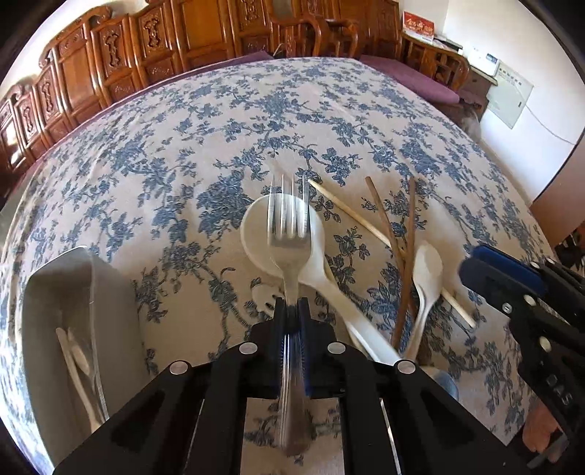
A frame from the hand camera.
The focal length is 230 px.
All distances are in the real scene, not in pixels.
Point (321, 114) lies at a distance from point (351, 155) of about 92mm.
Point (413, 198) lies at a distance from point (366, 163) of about 61mm.
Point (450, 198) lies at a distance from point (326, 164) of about 144mm.
